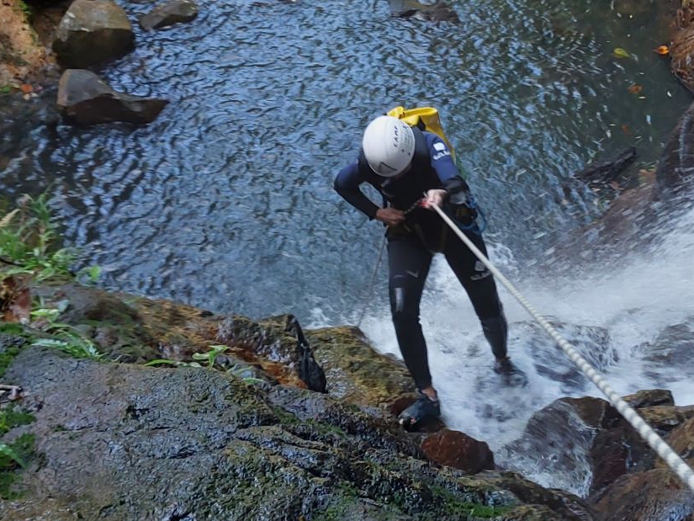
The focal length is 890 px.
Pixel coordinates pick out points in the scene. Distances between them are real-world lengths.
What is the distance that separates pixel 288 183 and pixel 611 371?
167 inches

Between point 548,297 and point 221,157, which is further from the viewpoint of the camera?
point 221,157

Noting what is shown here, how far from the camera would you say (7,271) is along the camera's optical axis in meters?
5.02

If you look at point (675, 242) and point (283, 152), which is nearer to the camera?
point (675, 242)

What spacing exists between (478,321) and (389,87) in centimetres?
410

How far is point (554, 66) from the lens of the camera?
10.7m

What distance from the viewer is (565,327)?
22.4 feet

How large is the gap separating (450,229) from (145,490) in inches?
135

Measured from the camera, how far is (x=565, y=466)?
5098mm

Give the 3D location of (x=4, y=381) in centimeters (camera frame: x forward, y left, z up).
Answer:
(295, 105, -38)

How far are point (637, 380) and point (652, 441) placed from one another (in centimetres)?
377

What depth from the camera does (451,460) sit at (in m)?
4.56

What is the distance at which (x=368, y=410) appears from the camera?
5.16 metres

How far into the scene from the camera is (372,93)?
10449 millimetres

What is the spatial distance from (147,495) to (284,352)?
3.00 metres

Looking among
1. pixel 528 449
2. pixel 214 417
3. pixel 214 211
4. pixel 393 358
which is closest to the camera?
pixel 214 417

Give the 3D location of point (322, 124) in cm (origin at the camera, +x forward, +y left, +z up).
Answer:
(1006, 25, 153)

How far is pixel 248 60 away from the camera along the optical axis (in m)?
11.0

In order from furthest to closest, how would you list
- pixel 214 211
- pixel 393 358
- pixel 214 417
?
1. pixel 214 211
2. pixel 393 358
3. pixel 214 417

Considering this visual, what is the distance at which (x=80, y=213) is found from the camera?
8.97m

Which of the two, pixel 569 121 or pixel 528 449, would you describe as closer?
pixel 528 449

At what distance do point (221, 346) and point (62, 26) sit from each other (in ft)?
22.7

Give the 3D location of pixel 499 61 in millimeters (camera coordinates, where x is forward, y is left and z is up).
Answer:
(10818, -1887, 2464)
